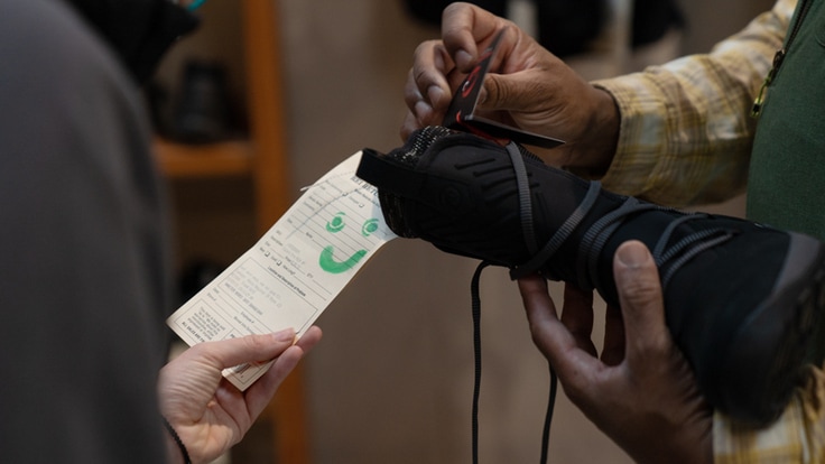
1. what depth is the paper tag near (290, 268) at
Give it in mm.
786 millimetres.
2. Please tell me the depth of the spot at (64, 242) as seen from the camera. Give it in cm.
51.4 centimetres.
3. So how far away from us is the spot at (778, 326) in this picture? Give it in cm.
60.8 centimetres.
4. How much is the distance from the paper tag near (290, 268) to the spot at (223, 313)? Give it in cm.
5.1 centimetres.
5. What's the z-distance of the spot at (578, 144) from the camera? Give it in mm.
914 millimetres.
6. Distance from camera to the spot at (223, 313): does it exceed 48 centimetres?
Yes.
